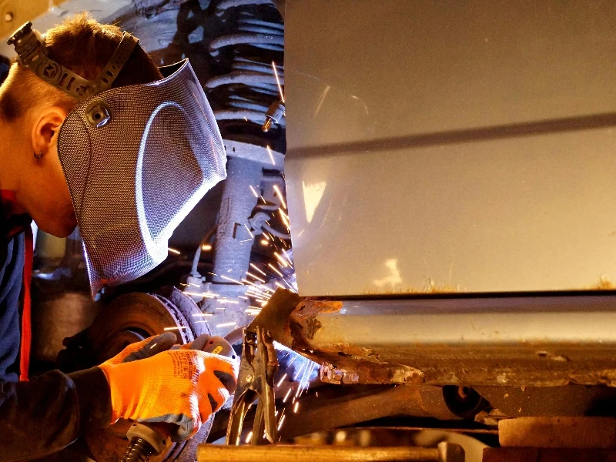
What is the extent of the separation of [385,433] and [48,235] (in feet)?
7.81

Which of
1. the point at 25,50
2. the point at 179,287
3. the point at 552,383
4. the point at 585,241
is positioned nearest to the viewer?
the point at 585,241

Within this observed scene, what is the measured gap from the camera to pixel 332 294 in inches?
45.1

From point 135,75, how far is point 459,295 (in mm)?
1200

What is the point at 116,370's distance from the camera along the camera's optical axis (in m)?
1.87

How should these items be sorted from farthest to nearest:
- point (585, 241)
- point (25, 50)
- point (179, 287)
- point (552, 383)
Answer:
point (179, 287)
point (25, 50)
point (552, 383)
point (585, 241)

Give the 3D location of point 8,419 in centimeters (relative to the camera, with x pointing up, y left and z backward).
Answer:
(-58, 92, -162)

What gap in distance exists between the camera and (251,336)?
1.26 metres

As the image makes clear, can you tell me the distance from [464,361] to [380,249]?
294mm

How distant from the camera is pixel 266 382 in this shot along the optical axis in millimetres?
1211

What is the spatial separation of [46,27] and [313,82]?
5.55 feet

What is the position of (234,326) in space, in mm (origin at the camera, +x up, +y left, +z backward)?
(-456, 352, -2515)

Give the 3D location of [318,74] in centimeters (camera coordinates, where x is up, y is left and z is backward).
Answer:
(34, -2, -114)

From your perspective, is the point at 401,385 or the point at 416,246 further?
the point at 401,385

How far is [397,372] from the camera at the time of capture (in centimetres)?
123

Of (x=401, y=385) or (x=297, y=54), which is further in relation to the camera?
(x=401, y=385)

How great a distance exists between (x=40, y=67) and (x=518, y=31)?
132 centimetres

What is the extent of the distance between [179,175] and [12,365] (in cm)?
154

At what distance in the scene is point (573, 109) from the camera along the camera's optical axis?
0.93 metres

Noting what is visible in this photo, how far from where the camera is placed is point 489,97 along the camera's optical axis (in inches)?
39.2

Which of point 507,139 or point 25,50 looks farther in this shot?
point 25,50

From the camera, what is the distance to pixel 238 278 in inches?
98.4

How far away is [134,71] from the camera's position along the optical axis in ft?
5.40
